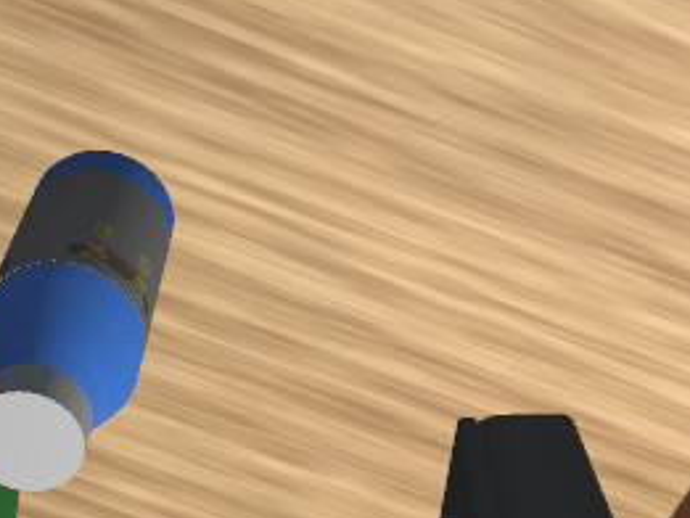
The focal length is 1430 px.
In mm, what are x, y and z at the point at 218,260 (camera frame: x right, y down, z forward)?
(-42, 0, 471)

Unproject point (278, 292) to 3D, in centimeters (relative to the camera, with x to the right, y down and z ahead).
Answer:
(-2.2, 1.1, 47.7)

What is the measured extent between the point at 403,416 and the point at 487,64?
0.425 ft

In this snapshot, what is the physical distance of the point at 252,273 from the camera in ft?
1.554

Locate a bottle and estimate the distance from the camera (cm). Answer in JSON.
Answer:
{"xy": [67, 318], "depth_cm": 36.8}

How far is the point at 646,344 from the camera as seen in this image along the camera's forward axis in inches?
19.14

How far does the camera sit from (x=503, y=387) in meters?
0.494

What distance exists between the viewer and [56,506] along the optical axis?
51.8 centimetres

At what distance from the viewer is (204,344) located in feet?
1.596

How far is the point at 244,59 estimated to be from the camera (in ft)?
1.442

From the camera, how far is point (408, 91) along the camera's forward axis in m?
0.444

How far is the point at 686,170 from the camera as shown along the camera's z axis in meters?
0.457
